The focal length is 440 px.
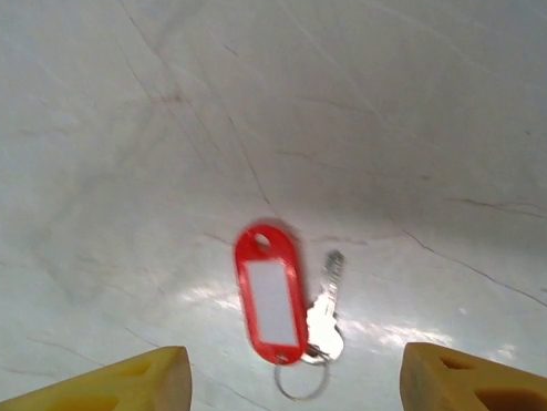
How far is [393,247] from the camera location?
5.14 inches

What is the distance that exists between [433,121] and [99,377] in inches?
4.00

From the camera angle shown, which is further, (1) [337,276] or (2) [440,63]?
(1) [337,276]

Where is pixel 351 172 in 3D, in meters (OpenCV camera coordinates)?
(0.023, -0.010, 0.129)

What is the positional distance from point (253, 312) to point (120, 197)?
62mm

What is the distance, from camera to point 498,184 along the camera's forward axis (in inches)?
4.64

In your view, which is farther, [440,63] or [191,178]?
[191,178]

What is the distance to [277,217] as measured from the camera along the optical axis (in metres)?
0.140

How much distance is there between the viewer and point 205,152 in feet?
0.466

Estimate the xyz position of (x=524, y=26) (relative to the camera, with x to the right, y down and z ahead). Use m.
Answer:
(0.064, -0.046, 0.108)

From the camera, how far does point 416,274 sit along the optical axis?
0.130 meters

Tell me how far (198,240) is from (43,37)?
0.088 m

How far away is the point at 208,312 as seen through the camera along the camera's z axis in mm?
155

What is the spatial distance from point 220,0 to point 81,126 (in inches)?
2.61

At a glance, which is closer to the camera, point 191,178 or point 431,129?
point 431,129

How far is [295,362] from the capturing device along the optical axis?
0.478 ft

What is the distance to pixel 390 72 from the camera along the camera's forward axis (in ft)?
0.394

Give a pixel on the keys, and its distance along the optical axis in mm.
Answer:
(270, 293), 145 mm
